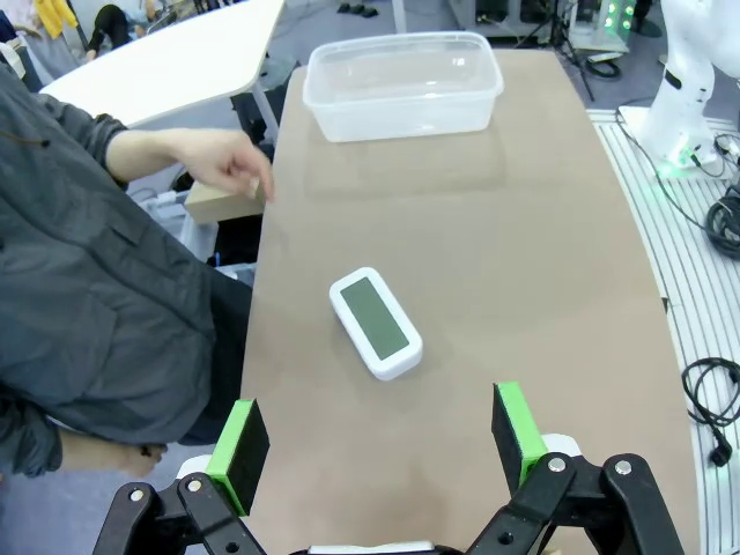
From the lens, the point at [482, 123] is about 67 cm away.
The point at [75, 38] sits 280 cm from the camera.
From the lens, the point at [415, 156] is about 68 cm away.
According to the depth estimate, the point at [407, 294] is 57 cm from the camera.
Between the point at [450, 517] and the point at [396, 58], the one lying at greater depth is the point at [396, 58].
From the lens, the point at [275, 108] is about 161 cm away.
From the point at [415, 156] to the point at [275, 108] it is 116 cm.
